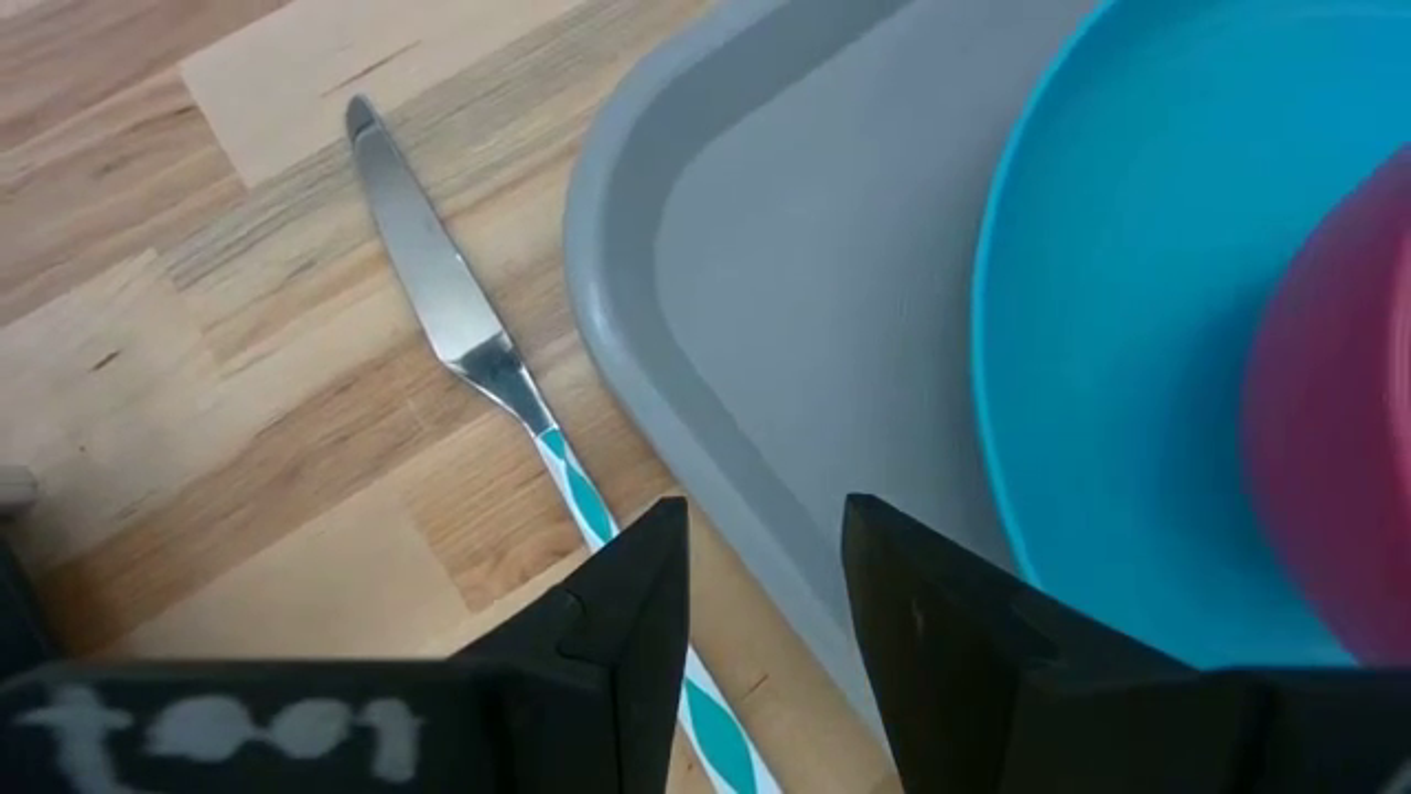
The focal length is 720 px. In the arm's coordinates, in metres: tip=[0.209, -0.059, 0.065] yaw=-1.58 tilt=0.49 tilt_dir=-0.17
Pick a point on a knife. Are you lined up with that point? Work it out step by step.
Knife: pixel (453, 345)
Going straight down, the gripper lands at: (732, 517)
Error right in the image: about -0.073 m
Error up in the image: about 0.045 m
Image right, in the arm's axes = (cos(yaw), sin(yaw)) = (cos(-1.58), sin(-1.58)) = (-0.009, -1.000)
Image up, in the arm's axes = (-sin(yaw), cos(yaw)) = (1.000, -0.009)
Move = error right * image right + error up * image up = -0.073 * (-0.009, -1.000) + 0.045 * (1.000, -0.009) = (0.046, 0.073) m
Target = tip + move = (0.209, -0.059) + (0.046, 0.073) = (0.255, 0.014) m
Distance to move = sqrt(0.046^2 + 0.073^2) = 0.086 m
Lined up (within 0.02 m)? 0.086 >= 0.02, so no
